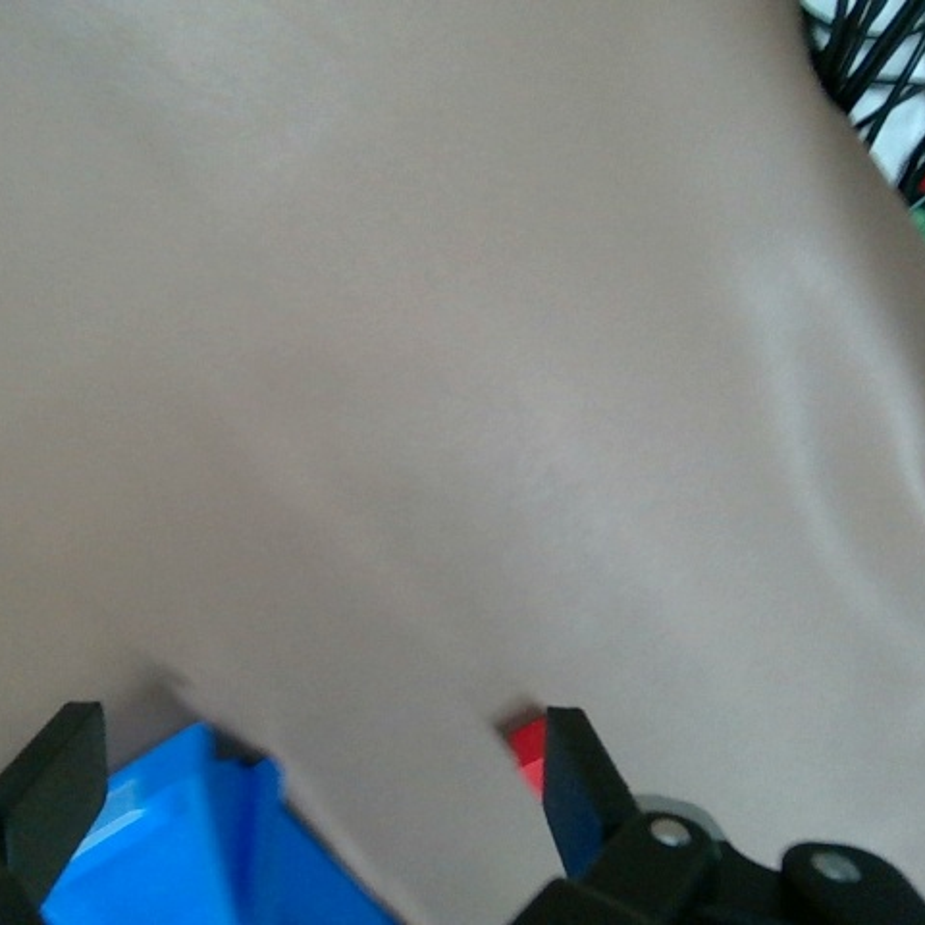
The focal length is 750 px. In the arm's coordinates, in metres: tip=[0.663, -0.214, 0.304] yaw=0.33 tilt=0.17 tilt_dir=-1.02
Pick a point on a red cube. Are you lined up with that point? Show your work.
Red cube: pixel (521, 746)
Spot straight below the gripper: (331, 448)
Gap right in the image ≈ 0.127 m
Gap up in the image ≈ -0.221 m
Image right, in the arm's axes = (cos(yaw), sin(yaw)) = (cos(0.33), sin(0.33)) = (0.946, 0.324)
Image up, in the arm's axes = (-sin(yaw), cos(yaw)) = (-0.324, 0.946)
Move = gap right × image right + gap up × image up = 0.127 × (0.946, 0.324) + (-0.221) × (-0.324, 0.946) = (0.192, -0.168) m
Goal = tip + move = (0.663, -0.214) + (0.192, -0.168) = (0.855, -0.382) m
Length of the move = √(0.192² + (-0.168)²) = 0.255 m
Lined up (within 0.02 m)? 0.255 ≥ 0.02, so no
